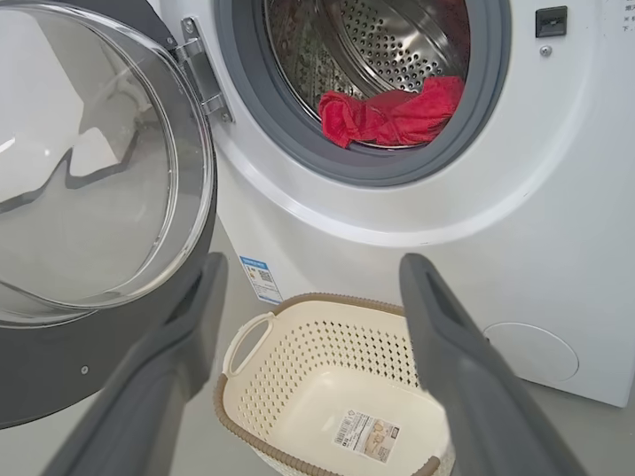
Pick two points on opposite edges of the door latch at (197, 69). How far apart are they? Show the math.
Physical size ≈ 10.8 cm
Edges: (181, 25), (214, 112)
Apparent size = √((214 − 181)² + (112 − 25)²) = 93 px
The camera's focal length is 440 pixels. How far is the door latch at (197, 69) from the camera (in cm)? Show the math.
Distance from the camera = focal length × physical size ÷ apparent size = 440 × 10.8 ÷ 93 = 51.1 cm
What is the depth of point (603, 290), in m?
0.392
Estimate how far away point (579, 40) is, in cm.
30.8
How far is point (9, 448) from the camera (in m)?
0.664
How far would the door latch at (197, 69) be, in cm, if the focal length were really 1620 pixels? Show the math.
Distance from the camera = focal length × physical size ÷ apparent size = 1620 × 10.8 ÷ 93 = 188.1 cm
